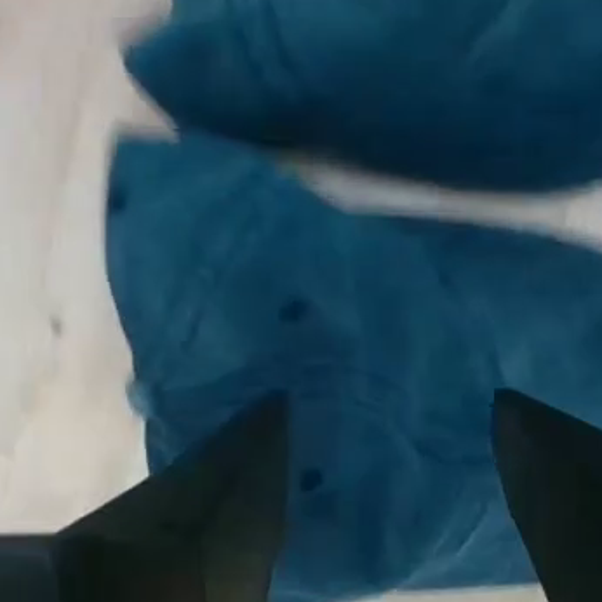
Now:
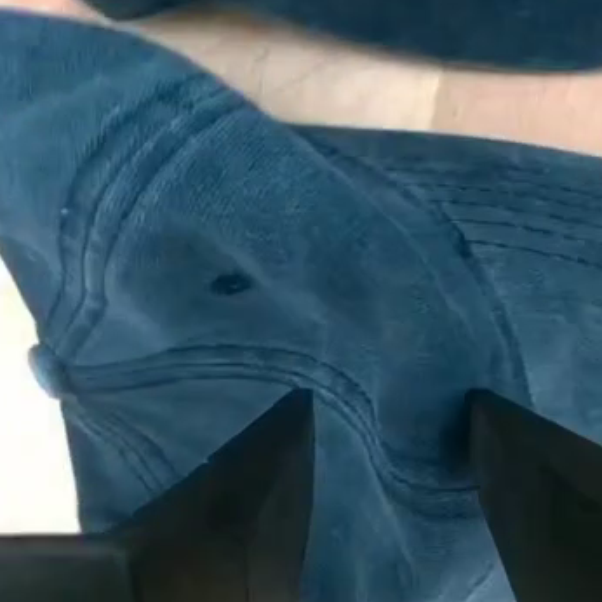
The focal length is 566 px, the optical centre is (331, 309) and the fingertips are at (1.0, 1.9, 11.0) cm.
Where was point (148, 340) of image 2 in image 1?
[225, 361]
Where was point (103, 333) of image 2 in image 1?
[191, 359]
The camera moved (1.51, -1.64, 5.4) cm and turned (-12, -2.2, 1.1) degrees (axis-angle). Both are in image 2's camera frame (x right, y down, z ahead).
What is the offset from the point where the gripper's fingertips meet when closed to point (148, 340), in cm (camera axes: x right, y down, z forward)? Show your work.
Same point in image 1: (225, 361)
Lens distortion: small
With the camera's turn undone = (225, 361) rotated by (12, 2.2, -1.1) degrees = (247, 244)
Disparity in x = 247 - 148 = 99 px
Pixels from centre = 247 - 331 = -84 px
Depth = (focal length * move right - pixels from centre * move ahead) / disparity = (566 * 1.51 - (-84) * 5.4) / 99 = (854.66 - (-453.6)) / 99 = 1308.26 / 99 = 13.2 cm
Right of the camera = (x - centre x) * depth / focal length = (148 - 331) * 13.2 / 566 = -4.3 cm
Down from the camera = (y - centre y) * depth / focal length = (340 - 309) * 13.2 / 566 = 0.7 cm
Offset = (right, down, depth) - fingertips = (-4.3, 0.7, 13.2) - (1.0, 1.9, 11.0) = (-5.3, -1.2, 2.2) cm
Is that point where the fingertips would close? no
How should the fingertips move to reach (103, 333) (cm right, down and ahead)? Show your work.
Same point in image 1: (191, 359)
Lens distortion: small
With the camera's turn undone = (191, 359) rotated by (12, 2.2, -1.1) degrees = (213, 243)
Disparity in x = 213 - 103 = 110 px
Pixels from centre = 213 - 331 = -118 px
Depth = (focal length * move right - pixels from centre * move ahead) / disparity = (566 * 1.51 - (-118) * 5.4) / 110 = (854.66 - (-637.2)) / 110 = 1491.86 / 110 = 13.6 cm
Right of the camera = (x - centre x) * depth / focal length = (103 - 331) * 13.6 / 566 = -5.5 cm
Down from the camera = (y - centre y) * depth / focal length = (333 - 309) * 13.6 / 566 = 0.6 cm
Offset = (right, down, depth) - fingertips = (-5.5, 0.6, 13.6) - (1.0, 1.9, 11.0) = (-6.5, -1.3, 2.6) cm
Is that point where the fingertips would close? no
